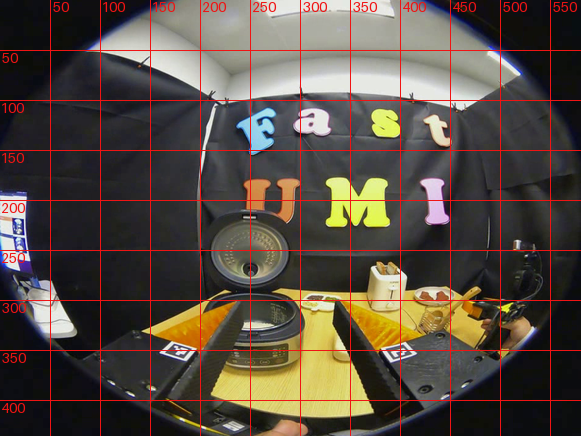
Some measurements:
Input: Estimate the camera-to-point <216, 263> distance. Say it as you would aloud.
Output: four hundred fifty-five millimetres
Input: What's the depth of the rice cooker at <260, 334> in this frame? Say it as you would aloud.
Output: two hundred ninety-two millimetres
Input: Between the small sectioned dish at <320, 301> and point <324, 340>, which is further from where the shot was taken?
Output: the small sectioned dish at <320, 301>
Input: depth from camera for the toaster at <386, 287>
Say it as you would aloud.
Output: five hundred sixty-eight millimetres
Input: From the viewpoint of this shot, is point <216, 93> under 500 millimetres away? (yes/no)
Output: no
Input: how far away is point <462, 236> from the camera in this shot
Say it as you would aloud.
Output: seven hundred thirty-two millimetres
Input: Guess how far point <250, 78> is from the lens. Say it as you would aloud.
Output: one thousand one hundred ninety-two millimetres
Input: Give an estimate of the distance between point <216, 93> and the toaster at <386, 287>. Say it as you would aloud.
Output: one thousand six hundred thirty-seven millimetres
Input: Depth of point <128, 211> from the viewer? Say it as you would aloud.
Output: six hundred eighty-six millimetres
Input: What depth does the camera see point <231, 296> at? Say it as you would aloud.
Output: four hundred thirty-eight millimetres
